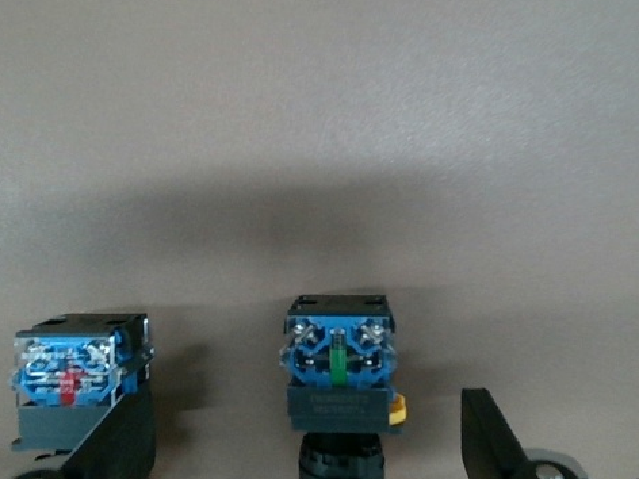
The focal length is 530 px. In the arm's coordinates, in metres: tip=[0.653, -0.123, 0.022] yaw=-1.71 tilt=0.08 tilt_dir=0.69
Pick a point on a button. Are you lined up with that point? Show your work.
Button: pixel (339, 402)
Spot straight below the gripper: (310, 389)
Error right in the picture ≈ 0.010 m
Error up in the picture ≈ -0.004 m
Picture right, in the arm's axes = (cos(yaw), sin(yaw)) = (cos(-1.71), sin(-1.71)) = (-0.139, -0.990)
Picture up, in the arm's axes = (-sin(yaw), cos(yaw)) = (0.990, -0.139)
Move = error right × picture right + error up × picture up = 0.010 × (-0.139, -0.990) + (-0.004) × (0.990, -0.139) = (-0.005, -0.009) m
Target = tip + move = (0.653, -0.123) + (-0.005, -0.009) = (0.648, -0.132) m
Distance to move = √((-0.005)² + (-0.009)²) = 0.010 m
Lined up (within 0.02 m)? 0.010 < 0.02, so yes
